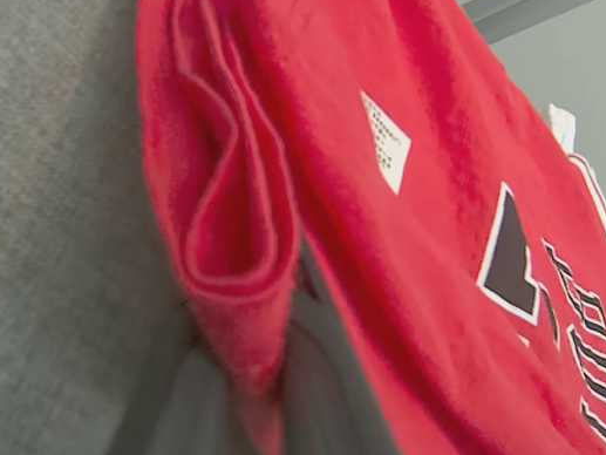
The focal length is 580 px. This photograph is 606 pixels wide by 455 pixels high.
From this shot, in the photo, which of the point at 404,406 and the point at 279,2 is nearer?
the point at 279,2

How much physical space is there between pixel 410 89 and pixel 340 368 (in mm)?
147

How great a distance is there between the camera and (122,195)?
0.343 ft

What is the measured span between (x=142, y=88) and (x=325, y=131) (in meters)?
0.039

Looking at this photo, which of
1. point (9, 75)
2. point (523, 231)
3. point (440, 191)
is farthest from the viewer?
point (523, 231)

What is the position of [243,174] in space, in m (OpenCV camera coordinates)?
(-0.010, -0.009, 0.098)

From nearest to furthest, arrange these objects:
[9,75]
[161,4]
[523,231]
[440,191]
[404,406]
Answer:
1. [9,75]
2. [161,4]
3. [404,406]
4. [440,191]
5. [523,231]

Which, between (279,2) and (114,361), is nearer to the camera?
(114,361)

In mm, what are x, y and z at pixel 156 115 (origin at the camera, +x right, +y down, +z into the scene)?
(-28, -22, 107)

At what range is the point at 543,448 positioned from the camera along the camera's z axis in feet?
0.551

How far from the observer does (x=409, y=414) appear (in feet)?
0.478

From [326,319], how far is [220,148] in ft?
0.133

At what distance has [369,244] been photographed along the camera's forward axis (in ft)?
0.428

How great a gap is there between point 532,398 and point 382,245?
0.085 m

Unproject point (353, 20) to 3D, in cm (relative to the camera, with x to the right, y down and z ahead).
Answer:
(1.6, -6.4, 17.5)

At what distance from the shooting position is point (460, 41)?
0.230 meters

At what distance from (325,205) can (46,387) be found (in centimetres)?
6.5

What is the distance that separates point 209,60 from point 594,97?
0.754 m

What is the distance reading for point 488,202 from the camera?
0.214 m

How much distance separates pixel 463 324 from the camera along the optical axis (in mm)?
157

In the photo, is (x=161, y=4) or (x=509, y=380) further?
(x=509, y=380)

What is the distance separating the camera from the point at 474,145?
215 mm

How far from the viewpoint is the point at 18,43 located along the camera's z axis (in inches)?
3.67
